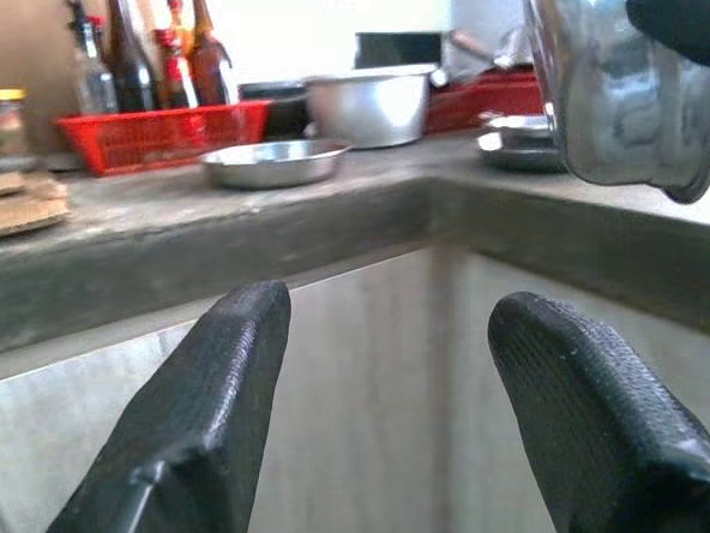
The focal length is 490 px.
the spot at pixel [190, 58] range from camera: 0.759 m.
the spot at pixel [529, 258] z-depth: 0.485 m.
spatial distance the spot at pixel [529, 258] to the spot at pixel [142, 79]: 0.608 m.
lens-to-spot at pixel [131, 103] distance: 0.721 m.
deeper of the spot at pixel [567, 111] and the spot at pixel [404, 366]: The spot at pixel [404, 366].
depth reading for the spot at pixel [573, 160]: 0.235 m.
